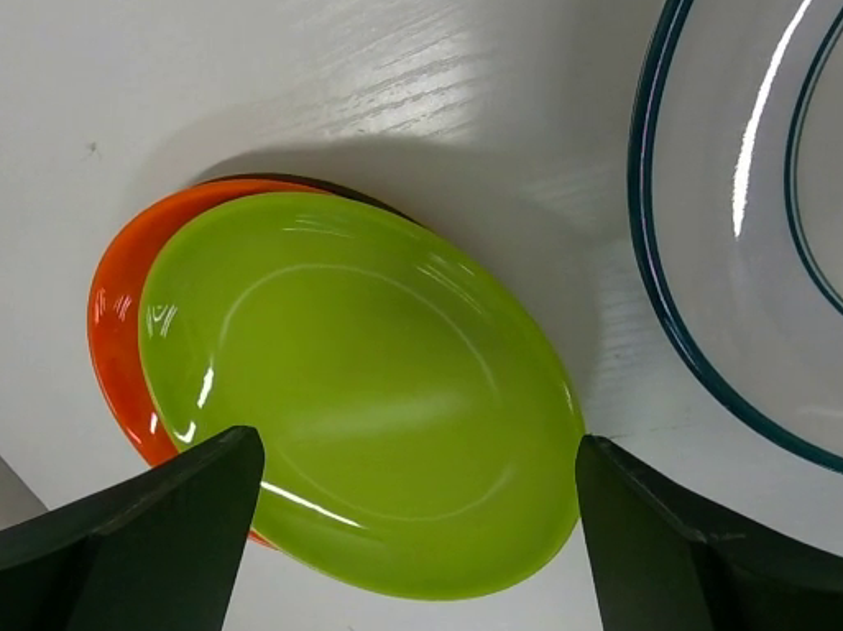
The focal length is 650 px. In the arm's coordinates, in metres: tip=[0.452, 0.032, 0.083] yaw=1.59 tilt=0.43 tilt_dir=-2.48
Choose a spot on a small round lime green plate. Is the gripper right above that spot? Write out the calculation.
Small round lime green plate: at (311, 317)
Going straight down, the gripper lands at: (465, 345)
Gap right in the picture ≈ -0.050 m
Gap up in the picture ≈ 0.002 m
Picture right, in the arm's axes = (cos(yaw), sin(yaw)) = (cos(1.59), sin(1.59)) = (-0.019, 1.000)
Picture up, in the arm's axes = (-sin(yaw), cos(yaw)) = (-1.000, -0.019)
Move = gap right * picture right + gap up * picture up = -0.050 * (-0.019, 1.000) + 0.002 * (-1.000, -0.019) = (-0.001, -0.050) m
Goal = tip + move = (0.452, 0.032) + (-0.001, -0.050) = (0.451, -0.018) m
Distance to move = sqrt((-0.001)^2 + (-0.050)^2) = 0.050 m
Lined up (within 0.02 m)? 0.050 >= 0.02, so no
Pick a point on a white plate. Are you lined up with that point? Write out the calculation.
White plate: at (799, 140)
Going straight down, the gripper lands at: (465, 345)
Gap right in the picture ≈ 0.075 m
Gap up in the picture ≈ 0.062 m
Picture right, in the arm's axes = (cos(yaw), sin(yaw)) = (cos(1.59), sin(1.59)) = (-0.019, 1.000)
Picture up, in the arm's axes = (-sin(yaw), cos(yaw)) = (-1.000, -0.019)
Move = gap right * picture right + gap up * picture up = 0.075 * (-0.019, 1.000) + 0.062 * (-1.000, -0.019) = (-0.063, 0.074) m
Goal = tip + move = (0.452, 0.032) + (-0.063, 0.074) = (0.389, 0.106) m
Distance to move = sqrt((-0.063)^2 + 0.074^2) = 0.097 m
Lined up (within 0.02 m)? 0.097 >= 0.02, so no
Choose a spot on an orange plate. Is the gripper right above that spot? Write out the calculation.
Orange plate: at (124, 267)
Going straight down, the gripper lands at: (465, 345)
Gap right in the picture ≈ -0.107 m
Gap up in the picture ≈ 0.016 m
Picture right, in the arm's axes = (cos(yaw), sin(yaw)) = (cos(1.59), sin(1.59)) = (-0.019, 1.000)
Picture up, in the arm's axes = (-sin(yaw), cos(yaw)) = (-1.000, -0.019)
Move = gap right * picture right + gap up * picture up = -0.107 * (-0.019, 1.000) + 0.016 * (-1.000, -0.019) = (-0.014, -0.107) m
Goal = tip + move = (0.452, 0.032) + (-0.014, -0.107) = (0.438, -0.075) m
Distance to move = sqrt((-0.014)^2 + (-0.107)^2) = 0.108 m
Lined up (within 0.02 m)? 0.108 >= 0.02, so no
